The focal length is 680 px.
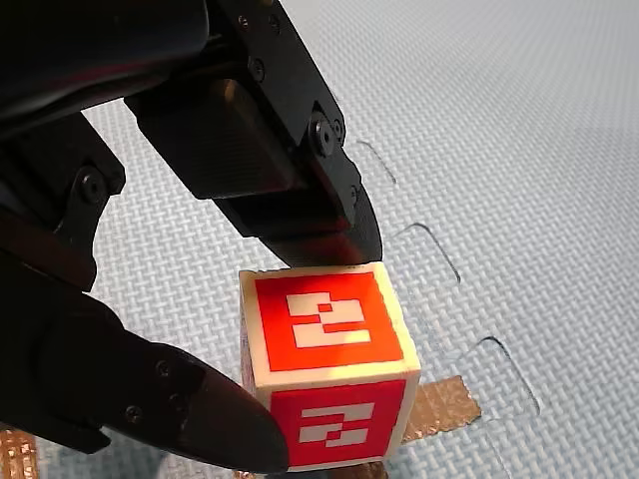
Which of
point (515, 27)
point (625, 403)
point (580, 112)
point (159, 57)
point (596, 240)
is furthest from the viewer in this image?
point (515, 27)

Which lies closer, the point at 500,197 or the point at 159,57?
the point at 159,57

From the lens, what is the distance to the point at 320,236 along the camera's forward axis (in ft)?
0.463

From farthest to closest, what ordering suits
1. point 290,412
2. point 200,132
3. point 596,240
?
1. point 596,240
2. point 290,412
3. point 200,132

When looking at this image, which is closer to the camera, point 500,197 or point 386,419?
point 386,419

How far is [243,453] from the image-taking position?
11.8cm

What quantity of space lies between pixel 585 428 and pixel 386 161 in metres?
0.141

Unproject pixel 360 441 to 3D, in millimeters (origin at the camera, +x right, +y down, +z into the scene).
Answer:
(20, 37, 145)

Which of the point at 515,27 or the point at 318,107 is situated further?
the point at 515,27

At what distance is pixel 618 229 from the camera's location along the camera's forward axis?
233mm

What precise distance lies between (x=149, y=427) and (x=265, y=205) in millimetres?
55

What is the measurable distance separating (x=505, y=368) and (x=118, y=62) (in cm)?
15.2

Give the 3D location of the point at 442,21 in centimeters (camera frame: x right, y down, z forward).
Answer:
(10.9, -16.1, 39.1)

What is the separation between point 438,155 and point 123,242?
13.3cm

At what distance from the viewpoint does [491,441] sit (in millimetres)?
169

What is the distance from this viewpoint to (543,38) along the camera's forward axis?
1.249 feet

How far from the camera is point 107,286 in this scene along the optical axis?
0.715 ft

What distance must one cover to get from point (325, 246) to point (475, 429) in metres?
0.070

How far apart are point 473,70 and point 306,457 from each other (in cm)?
26.2

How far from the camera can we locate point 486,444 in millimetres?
169

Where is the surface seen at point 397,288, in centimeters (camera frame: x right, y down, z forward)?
(4.0, 0.5, 21.4)

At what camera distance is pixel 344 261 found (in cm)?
15.2

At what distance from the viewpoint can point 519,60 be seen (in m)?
0.349
